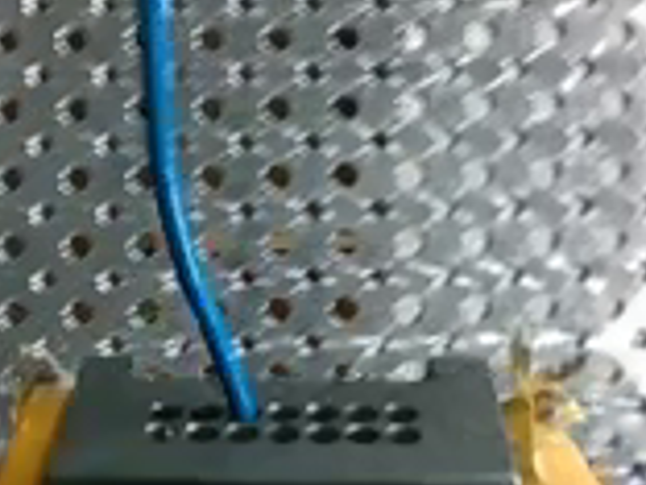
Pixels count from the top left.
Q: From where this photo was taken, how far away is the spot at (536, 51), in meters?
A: 0.381 m
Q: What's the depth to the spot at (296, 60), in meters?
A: 0.378 m
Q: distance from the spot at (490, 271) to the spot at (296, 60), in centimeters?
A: 8.7 cm
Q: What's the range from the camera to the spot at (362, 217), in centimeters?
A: 38.0 cm
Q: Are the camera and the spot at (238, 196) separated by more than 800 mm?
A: Nope
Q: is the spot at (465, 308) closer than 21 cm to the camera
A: Nope
